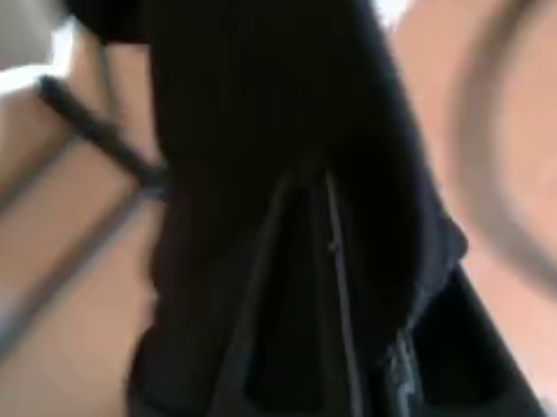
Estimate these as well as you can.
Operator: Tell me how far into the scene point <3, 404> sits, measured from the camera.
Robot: Around 1.15 m.
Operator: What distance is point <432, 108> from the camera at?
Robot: Around 1.37 m.
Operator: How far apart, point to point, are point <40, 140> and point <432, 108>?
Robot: Around 0.68 m.
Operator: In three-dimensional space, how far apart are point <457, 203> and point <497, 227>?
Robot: Around 0.08 m.
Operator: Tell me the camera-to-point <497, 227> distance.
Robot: Around 1.32 m.
